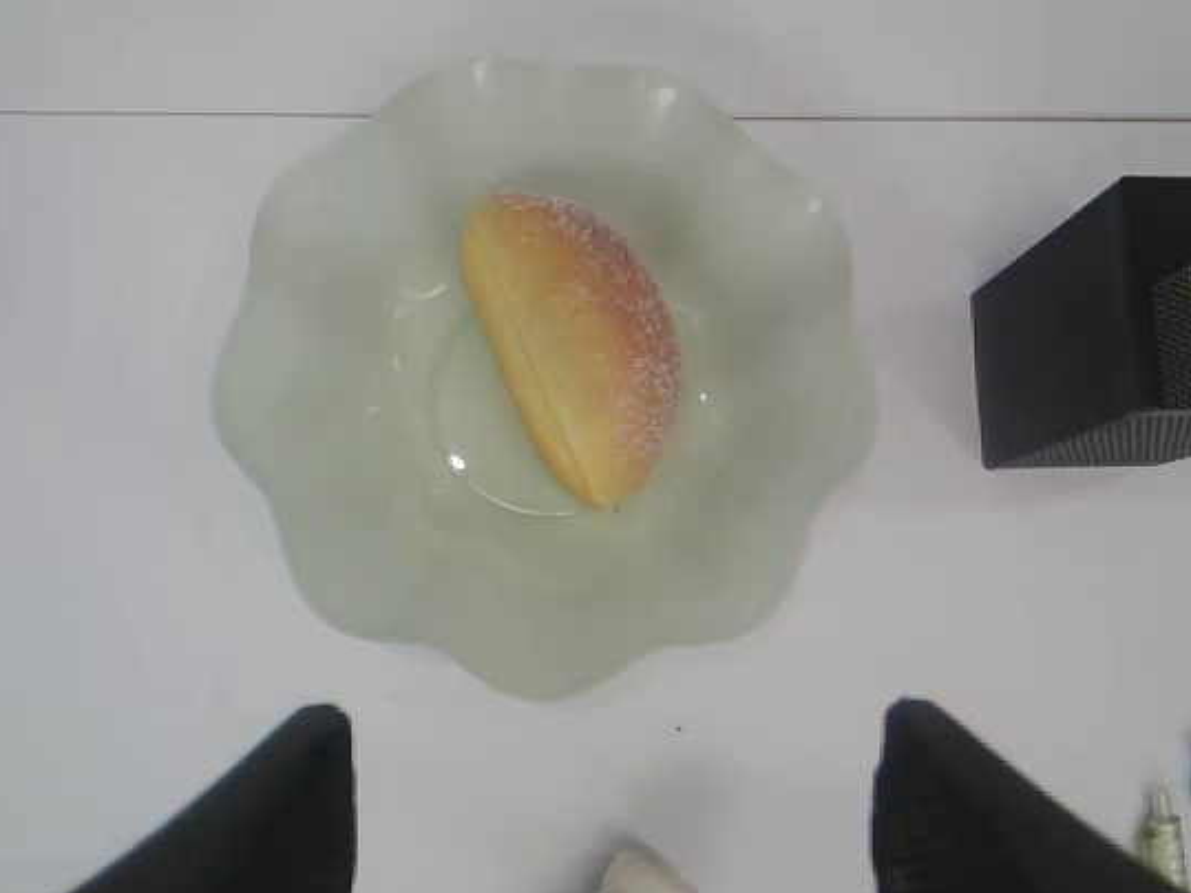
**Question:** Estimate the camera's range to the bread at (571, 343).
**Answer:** 35.8 cm

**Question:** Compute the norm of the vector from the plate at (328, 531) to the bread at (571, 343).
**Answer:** 10.3 cm

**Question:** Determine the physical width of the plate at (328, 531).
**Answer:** 21.2 cm

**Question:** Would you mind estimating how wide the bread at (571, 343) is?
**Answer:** 6.0 cm

